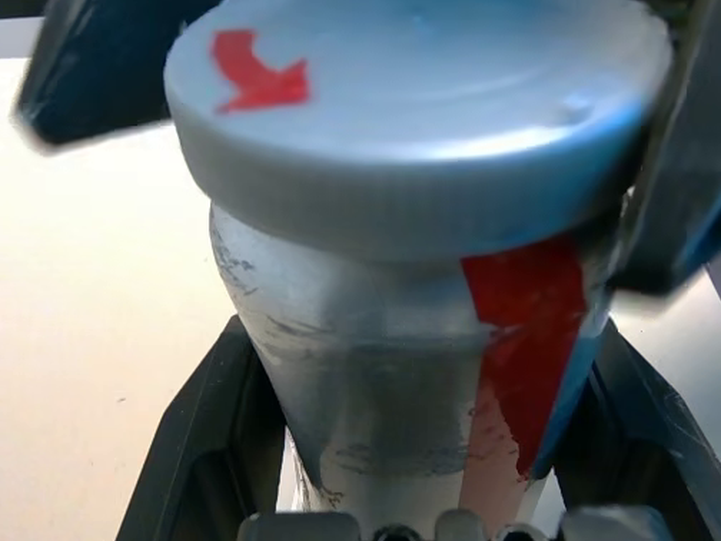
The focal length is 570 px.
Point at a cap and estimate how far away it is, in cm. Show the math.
Pixel: (402, 108)
Edges: (170, 110), (648, 110)
Size in the image = 648 - 170 = 478 px
Physical size ≈ 5.2 cm
Depth = focal length * physical size / size in the image = 570 * 5.2 / 478 = 6.2 cm
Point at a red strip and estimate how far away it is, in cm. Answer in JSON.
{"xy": [527, 289], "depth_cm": 6.4}
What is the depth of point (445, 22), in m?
0.07
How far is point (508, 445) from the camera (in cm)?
8.6
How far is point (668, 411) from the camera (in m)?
0.09
